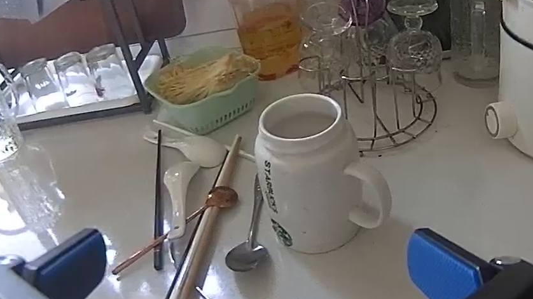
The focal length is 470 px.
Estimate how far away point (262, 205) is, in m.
0.488
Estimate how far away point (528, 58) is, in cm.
40.0
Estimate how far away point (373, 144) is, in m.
0.529
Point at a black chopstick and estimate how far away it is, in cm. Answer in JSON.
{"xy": [159, 216], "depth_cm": 50.3}
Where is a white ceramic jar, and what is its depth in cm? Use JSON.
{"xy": [311, 170], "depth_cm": 36.7}
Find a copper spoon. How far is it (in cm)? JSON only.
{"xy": [223, 196], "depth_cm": 49.7}
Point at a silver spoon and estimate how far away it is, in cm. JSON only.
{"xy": [244, 256], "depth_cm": 42.4}
